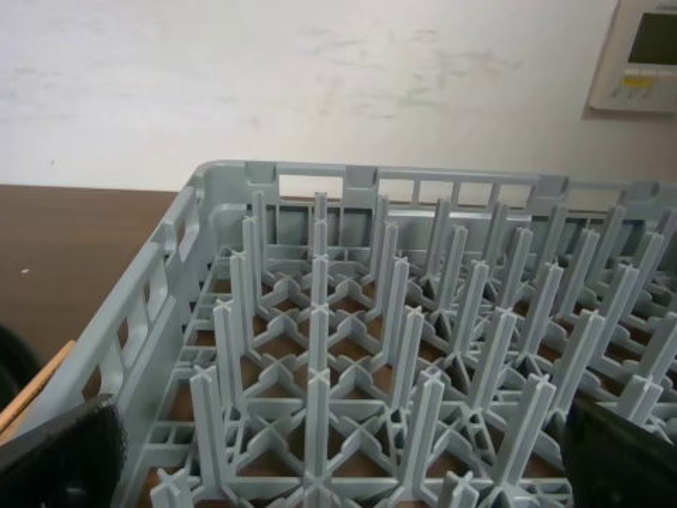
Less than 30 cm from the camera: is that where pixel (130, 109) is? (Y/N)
N
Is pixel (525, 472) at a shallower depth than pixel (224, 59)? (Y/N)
Y
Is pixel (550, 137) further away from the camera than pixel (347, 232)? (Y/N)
Y
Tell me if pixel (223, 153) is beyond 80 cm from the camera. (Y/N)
N
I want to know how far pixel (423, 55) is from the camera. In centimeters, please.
The estimated depth of pixel (423, 55) from the camera is 54.0 cm.
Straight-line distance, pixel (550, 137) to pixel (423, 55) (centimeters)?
The actual distance between pixel (550, 137) and pixel (423, 55) is close to 20.3 cm.
